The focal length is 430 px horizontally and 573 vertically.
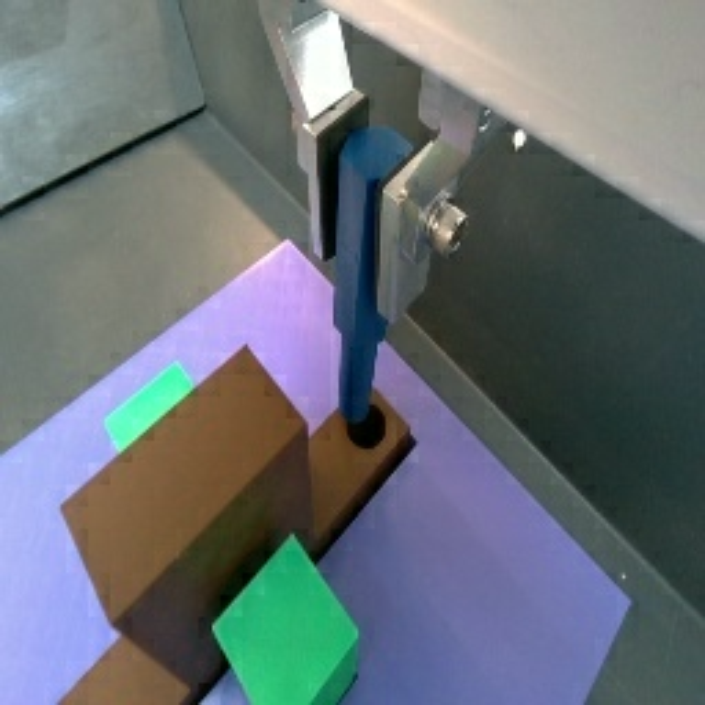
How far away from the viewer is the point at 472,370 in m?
0.29

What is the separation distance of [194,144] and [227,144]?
3.2cm

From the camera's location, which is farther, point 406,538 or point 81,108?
point 81,108

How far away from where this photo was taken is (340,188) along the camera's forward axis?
136 mm

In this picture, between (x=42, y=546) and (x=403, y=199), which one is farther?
(x=42, y=546)

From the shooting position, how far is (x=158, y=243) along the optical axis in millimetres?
353

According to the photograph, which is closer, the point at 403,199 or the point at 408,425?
the point at 403,199

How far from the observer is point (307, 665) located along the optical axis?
0.12m

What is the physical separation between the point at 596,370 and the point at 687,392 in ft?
0.13

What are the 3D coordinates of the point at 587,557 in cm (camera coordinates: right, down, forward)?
(10.6, 6.7, 18.5)

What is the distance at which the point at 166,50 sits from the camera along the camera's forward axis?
42.9 cm

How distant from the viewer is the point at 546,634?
17.1 centimetres

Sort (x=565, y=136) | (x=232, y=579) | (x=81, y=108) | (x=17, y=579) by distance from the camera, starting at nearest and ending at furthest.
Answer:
(x=565, y=136), (x=232, y=579), (x=17, y=579), (x=81, y=108)

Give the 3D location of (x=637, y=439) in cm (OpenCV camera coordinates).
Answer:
(15.7, 3.5, 22.8)

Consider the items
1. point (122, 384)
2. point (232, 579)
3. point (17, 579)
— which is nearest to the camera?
point (232, 579)

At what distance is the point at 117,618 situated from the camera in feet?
0.32

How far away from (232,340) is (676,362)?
0.739 ft

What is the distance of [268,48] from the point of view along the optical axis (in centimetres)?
35.3

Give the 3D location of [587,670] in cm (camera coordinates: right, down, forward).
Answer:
(9.4, 9.3, 16.5)

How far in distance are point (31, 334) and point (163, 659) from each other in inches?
10.33

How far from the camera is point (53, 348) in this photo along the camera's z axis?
30.1cm

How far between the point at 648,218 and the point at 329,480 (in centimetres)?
17.4

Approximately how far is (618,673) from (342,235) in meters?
0.21
